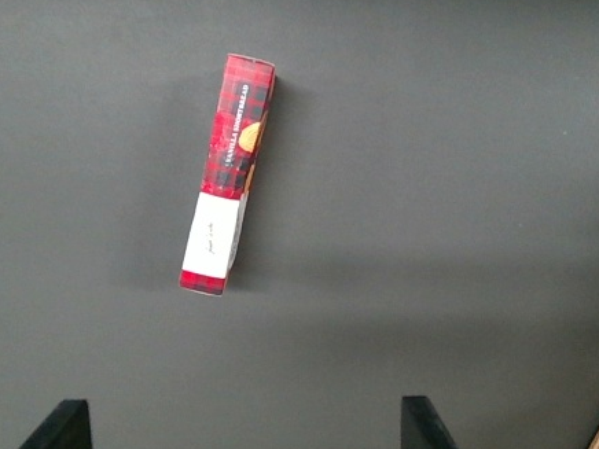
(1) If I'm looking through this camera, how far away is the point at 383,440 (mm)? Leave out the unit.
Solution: 613
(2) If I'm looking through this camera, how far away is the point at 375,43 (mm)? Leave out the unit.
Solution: 526
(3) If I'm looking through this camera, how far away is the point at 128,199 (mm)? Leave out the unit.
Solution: 540
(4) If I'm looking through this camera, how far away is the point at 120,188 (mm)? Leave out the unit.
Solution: 537
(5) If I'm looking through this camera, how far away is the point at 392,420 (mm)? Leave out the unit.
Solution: 624
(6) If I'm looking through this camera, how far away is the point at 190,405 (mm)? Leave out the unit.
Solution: 582
